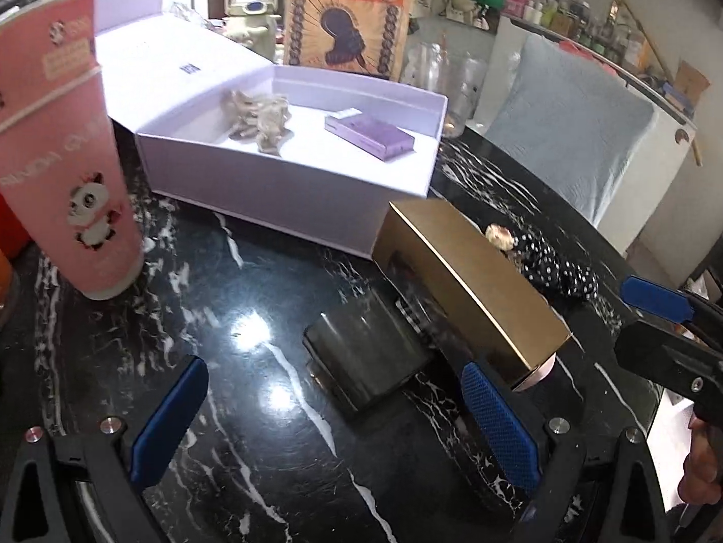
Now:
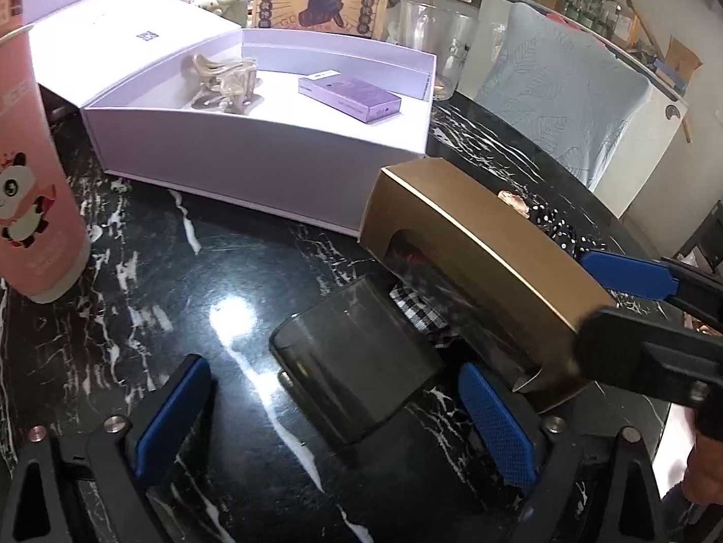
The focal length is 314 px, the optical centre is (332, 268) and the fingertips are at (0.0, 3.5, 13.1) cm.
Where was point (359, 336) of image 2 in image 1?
[371, 336]
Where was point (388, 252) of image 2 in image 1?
[394, 274]
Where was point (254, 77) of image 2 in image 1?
[286, 113]
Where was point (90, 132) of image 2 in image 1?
[142, 155]
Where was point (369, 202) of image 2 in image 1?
[379, 231]
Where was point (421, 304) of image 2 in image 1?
[417, 314]
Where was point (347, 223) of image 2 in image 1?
[363, 248]
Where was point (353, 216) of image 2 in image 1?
[366, 242]
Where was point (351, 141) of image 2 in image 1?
[364, 183]
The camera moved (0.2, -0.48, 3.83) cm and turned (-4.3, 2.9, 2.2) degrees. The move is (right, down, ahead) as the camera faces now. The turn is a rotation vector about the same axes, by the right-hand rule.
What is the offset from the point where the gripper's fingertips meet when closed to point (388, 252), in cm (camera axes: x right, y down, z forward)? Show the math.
In image 1: (394, 274)
Lens distortion: too large to triangulate
Depth by eye ≈ 11.6 cm
Right of the camera = (x − centre x) × depth / focal length = (388 − 332) × 11.6 / 314 = 2.1 cm
Down from the camera = (y − centre y) × depth / focal length = (252 − 268) × 11.6 / 314 = -0.6 cm
From the fingertips = (right, down, depth) − fingertips = (2.1, -0.6, 11.6) − (0.0, 3.5, 13.1) = (2.1, -4.1, -1.5) cm
Between the fingers? no
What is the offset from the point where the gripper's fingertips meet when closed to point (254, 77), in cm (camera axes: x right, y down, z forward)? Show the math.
In image 1: (286, 113)
Lens distortion: too large to triangulate
Depth by eye ≈ 23.9 cm
Right of the camera ≈ -7.0 cm
Down from the camera ≈ -17.3 cm
From the fingertips = (right, down, depth) − fingertips = (-7.0, -17.3, 23.9) − (0.0, 3.5, 13.1) = (-7.0, -20.8, 10.8) cm
Between the fingers? no
